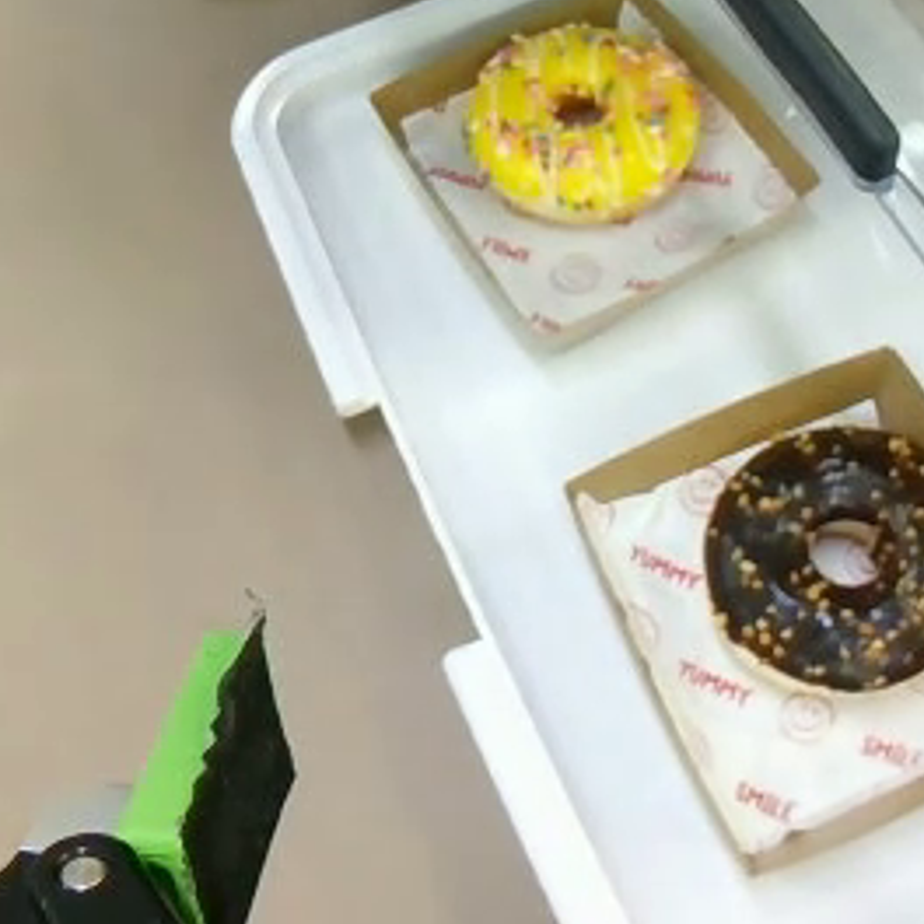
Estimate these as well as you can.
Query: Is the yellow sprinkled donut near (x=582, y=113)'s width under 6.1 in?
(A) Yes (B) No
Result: (A)
